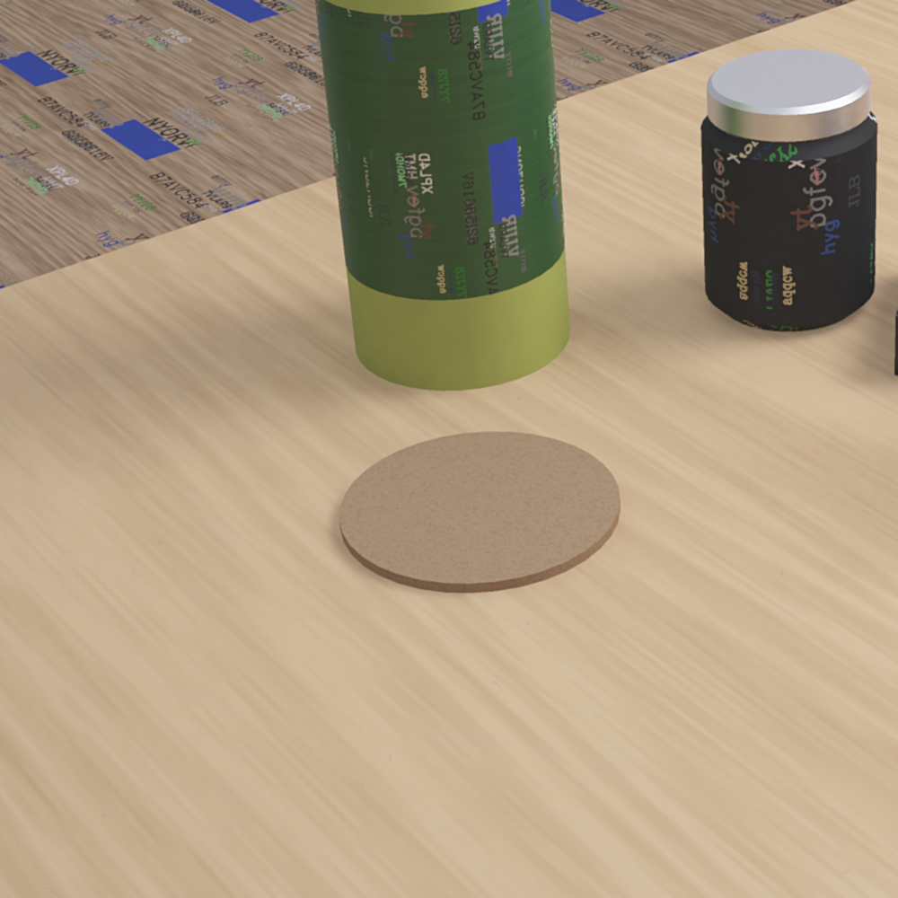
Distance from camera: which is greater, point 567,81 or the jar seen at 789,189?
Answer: point 567,81
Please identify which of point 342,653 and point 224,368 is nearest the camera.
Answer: point 342,653
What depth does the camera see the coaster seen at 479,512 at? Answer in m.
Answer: approximately 0.821 m
